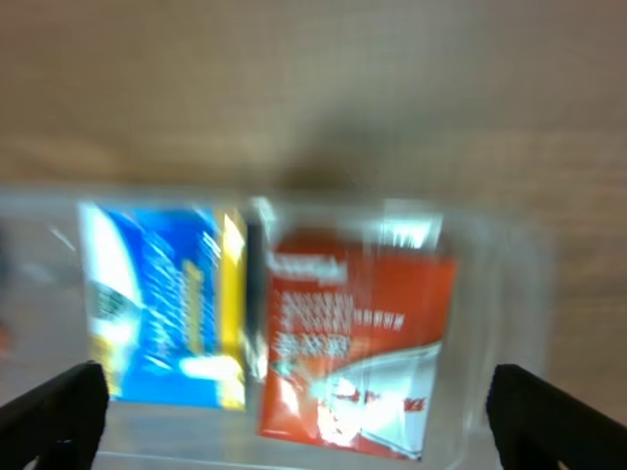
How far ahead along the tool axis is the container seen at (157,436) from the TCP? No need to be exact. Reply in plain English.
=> 12 centimeters more.
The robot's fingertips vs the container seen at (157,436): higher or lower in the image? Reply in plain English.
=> The robot's fingertips are higher in the image.
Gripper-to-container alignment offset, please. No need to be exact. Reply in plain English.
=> Adjust 9 centimeters left and 17 centimeters down.
